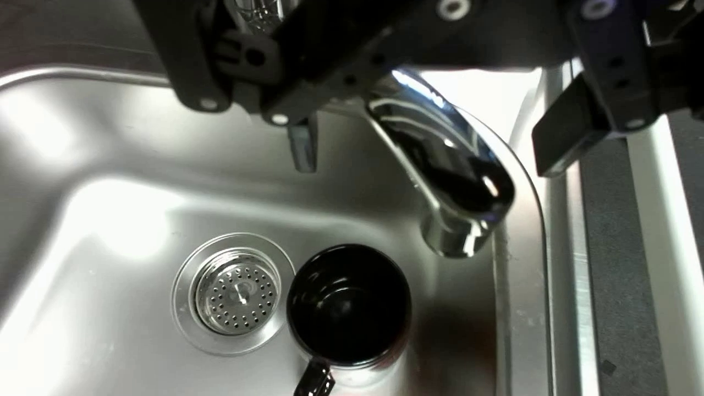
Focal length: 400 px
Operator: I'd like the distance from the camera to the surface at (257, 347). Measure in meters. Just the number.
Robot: 0.354
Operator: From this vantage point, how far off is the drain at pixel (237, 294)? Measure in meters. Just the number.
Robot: 0.369
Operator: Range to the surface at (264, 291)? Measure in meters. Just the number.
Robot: 0.370
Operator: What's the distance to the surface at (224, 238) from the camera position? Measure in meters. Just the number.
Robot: 0.386
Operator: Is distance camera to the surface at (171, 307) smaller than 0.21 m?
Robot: no
